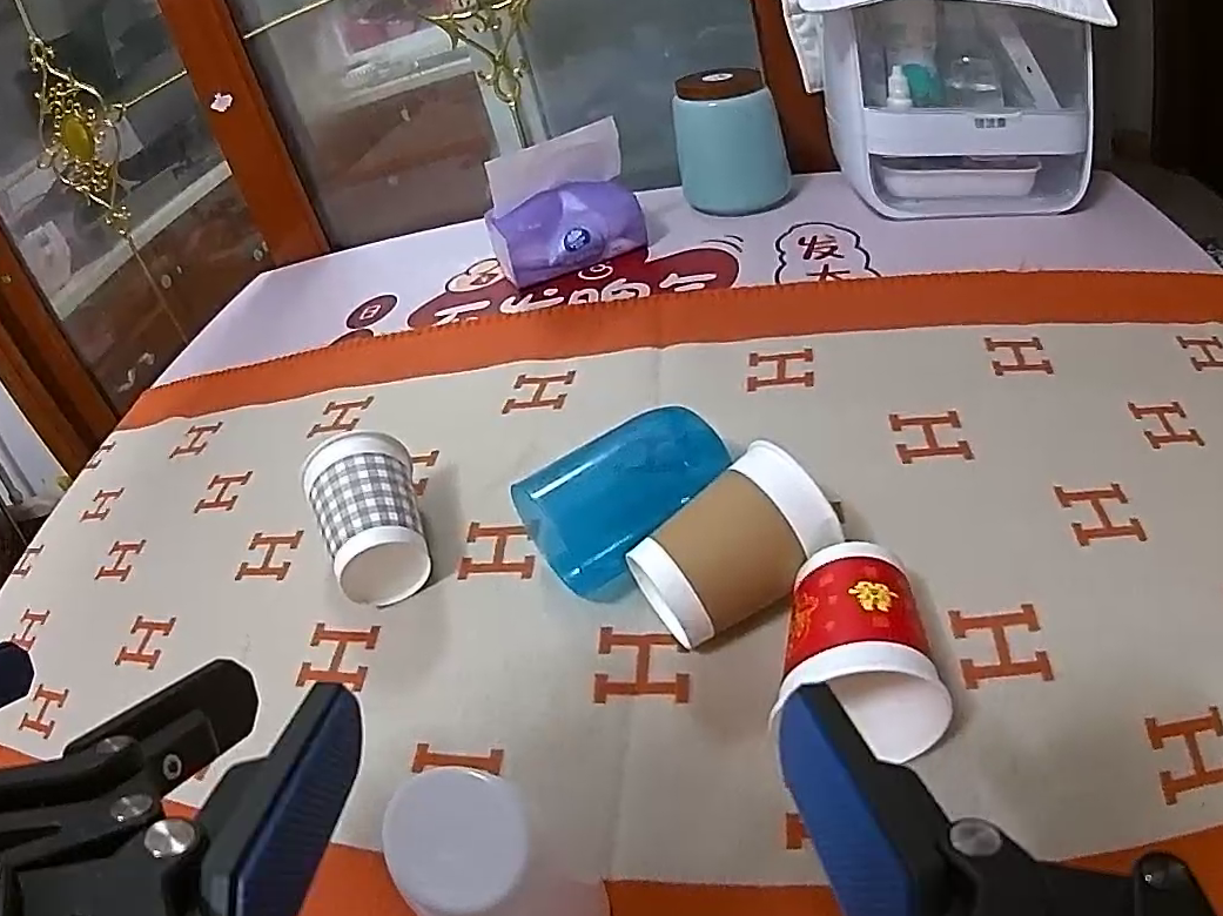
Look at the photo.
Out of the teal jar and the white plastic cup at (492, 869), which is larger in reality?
teal jar
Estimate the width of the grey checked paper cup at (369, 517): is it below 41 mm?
No
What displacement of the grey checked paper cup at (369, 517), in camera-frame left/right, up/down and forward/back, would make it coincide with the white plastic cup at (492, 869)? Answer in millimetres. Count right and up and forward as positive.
(85, -100, -184)
